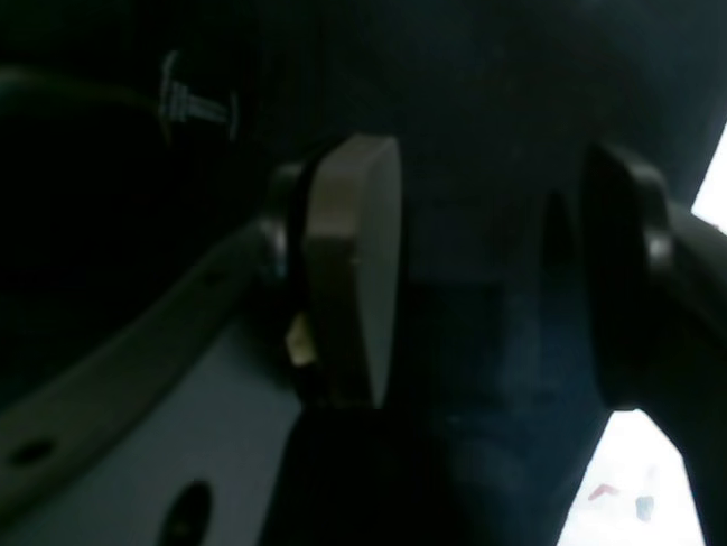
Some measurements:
Taking depth into account, what's the distance between the t-shirt at <436, 2> and the surface at <348, 73>?
approx. 1.4 inches

Tell me which of the t-shirt at <436, 2> and the surface at <577, 542> is more distant from the lens.
the surface at <577, 542>

How far back from the lens is the surface at <198, 111>?
approx. 8.0 inches

What distance separates the surface at <609, 61> from the camera?
approx. 6.6 inches

How far away from the viewer does the surface at <348, 73> sit?
approx. 7.6 inches

